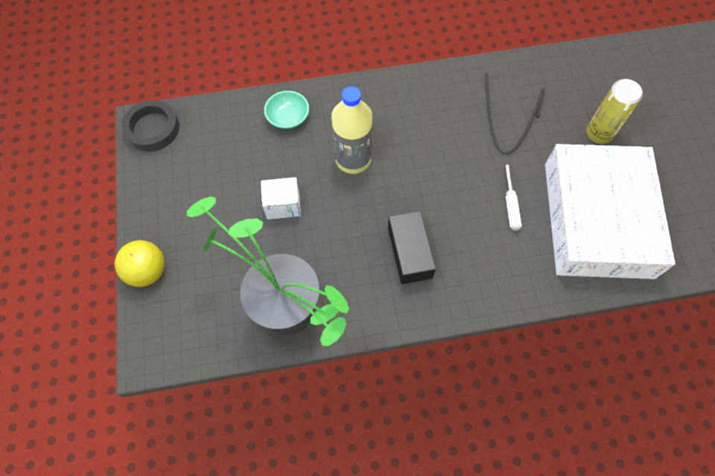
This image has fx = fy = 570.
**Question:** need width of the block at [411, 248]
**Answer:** I'd say 63 mm.

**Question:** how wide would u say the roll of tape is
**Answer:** Close to 103 mm.

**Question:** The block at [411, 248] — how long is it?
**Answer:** close to 118 mm

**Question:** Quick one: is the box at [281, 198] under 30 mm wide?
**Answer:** No.

